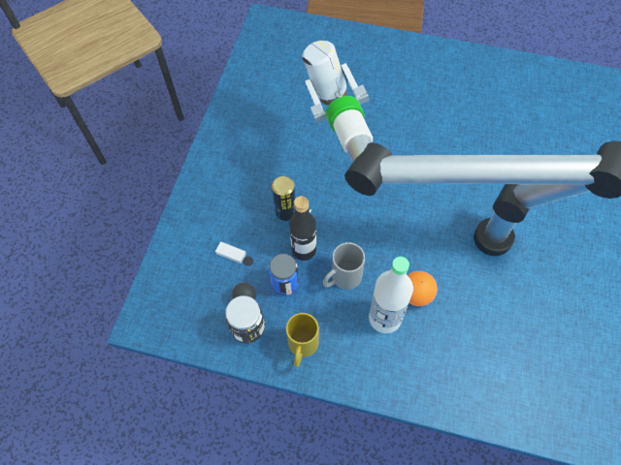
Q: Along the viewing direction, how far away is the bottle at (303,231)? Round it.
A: Depth: 132 cm.
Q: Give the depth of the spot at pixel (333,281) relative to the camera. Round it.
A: Maybe 140 cm.
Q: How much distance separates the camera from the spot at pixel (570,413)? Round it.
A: 128 cm from the camera.
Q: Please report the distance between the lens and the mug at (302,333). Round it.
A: Looks like 137 cm.
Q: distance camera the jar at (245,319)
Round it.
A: 128 cm from the camera.
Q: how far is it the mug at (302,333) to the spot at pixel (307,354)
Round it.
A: Around 6 cm.
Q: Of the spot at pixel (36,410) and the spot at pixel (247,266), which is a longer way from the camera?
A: The spot at pixel (36,410), by depth.
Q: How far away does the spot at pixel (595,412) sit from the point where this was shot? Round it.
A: It's about 128 cm away.
